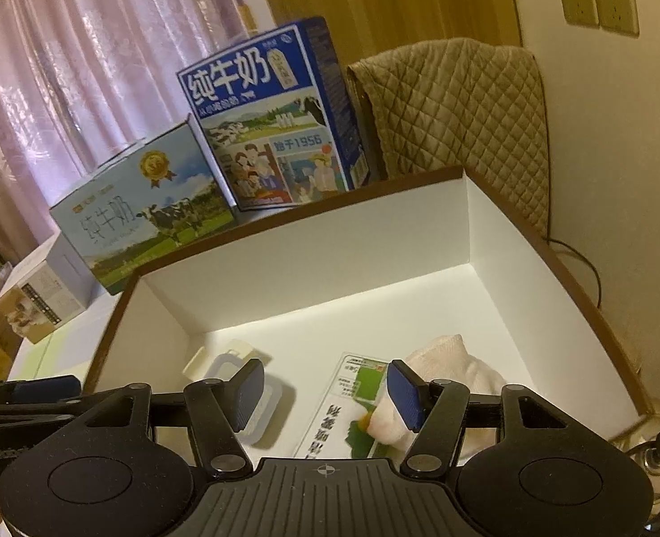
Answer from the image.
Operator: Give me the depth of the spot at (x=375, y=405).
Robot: 22 centimeters
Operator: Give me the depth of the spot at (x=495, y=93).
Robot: 53 centimeters
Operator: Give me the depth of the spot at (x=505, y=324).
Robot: 27 centimeters
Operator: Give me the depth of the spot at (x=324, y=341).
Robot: 32 centimeters
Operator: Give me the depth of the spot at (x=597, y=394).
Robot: 13 centimeters
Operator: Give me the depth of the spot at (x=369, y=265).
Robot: 33 centimeters
